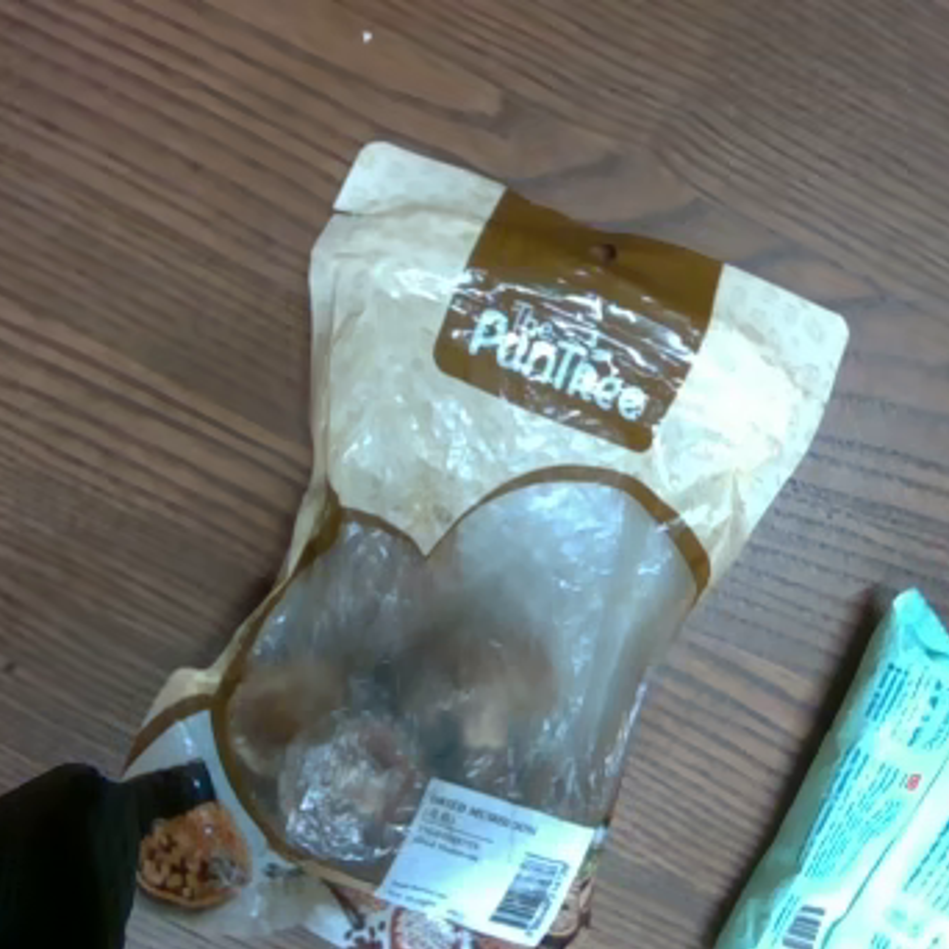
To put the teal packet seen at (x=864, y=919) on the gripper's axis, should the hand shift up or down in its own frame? down
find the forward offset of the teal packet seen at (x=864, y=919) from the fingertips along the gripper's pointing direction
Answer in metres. around 0.110 metres
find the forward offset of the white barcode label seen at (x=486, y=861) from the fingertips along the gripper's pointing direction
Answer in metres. around 0.100 metres
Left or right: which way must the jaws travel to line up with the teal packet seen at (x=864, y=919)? right
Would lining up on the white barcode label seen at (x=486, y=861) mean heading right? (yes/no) no
